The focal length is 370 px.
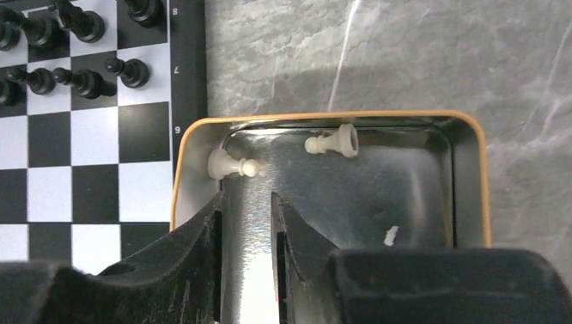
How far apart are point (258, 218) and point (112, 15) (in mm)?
140

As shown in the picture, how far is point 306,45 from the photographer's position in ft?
0.642

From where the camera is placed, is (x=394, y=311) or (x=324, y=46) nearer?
(x=394, y=311)

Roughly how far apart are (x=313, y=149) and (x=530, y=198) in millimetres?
100

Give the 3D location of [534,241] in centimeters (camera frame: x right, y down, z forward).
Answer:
(11.1, 3.6, 17.2)

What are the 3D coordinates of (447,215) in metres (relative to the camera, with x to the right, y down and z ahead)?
(0.074, 0.024, 0.176)

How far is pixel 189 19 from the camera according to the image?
19.4 cm

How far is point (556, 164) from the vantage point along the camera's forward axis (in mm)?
171

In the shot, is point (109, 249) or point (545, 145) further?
point (109, 249)

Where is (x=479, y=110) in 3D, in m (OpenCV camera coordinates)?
(0.090, -0.024, 0.178)

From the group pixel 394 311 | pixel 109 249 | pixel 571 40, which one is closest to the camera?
pixel 394 311

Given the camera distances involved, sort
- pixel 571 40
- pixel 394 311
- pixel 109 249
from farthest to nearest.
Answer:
pixel 109 249
pixel 571 40
pixel 394 311

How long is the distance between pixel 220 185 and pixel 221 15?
0.095 metres

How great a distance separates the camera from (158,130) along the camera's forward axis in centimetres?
19.4

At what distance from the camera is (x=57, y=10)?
17.7 cm

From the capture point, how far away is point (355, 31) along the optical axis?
0.191m

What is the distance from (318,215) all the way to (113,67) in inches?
4.91

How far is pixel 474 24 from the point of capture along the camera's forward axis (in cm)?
17.9

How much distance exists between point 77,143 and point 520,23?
23.4 centimetres

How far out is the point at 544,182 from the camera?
17.2cm

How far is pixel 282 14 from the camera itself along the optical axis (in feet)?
0.653

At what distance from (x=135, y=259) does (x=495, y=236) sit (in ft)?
0.520
